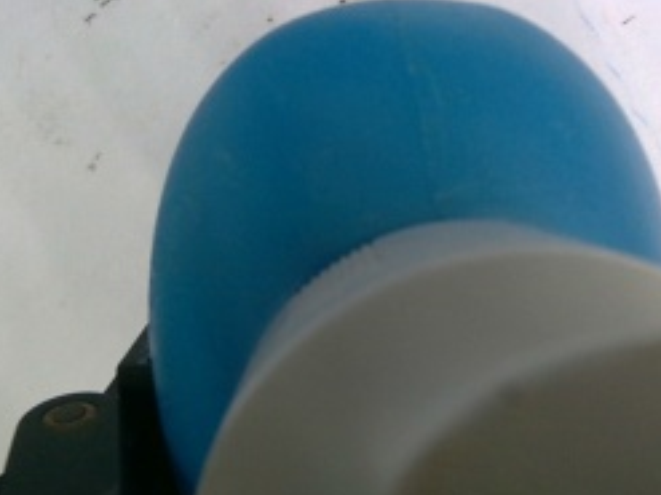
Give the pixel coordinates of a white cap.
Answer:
[544, 424]

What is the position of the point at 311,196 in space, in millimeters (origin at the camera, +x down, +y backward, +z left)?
(-7, -82, 3)

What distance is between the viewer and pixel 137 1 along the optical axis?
211mm

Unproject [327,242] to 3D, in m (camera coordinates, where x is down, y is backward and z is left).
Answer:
(-0.001, -0.080, 0.000)

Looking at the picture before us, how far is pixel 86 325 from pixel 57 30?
11.0 centimetres

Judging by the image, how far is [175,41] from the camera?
21.3cm

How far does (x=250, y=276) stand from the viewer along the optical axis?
81 millimetres

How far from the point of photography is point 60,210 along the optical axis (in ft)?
0.733

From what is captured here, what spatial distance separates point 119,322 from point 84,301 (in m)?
0.016

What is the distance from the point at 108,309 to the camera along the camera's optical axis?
0.753 feet

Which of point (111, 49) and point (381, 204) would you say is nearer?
point (381, 204)

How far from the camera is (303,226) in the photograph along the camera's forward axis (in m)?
0.081

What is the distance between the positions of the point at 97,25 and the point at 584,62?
0.569 ft

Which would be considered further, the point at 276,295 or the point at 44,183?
the point at 44,183

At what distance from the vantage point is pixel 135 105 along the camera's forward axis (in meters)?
0.217

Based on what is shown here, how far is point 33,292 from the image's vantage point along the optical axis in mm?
229

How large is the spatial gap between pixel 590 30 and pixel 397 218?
171 mm
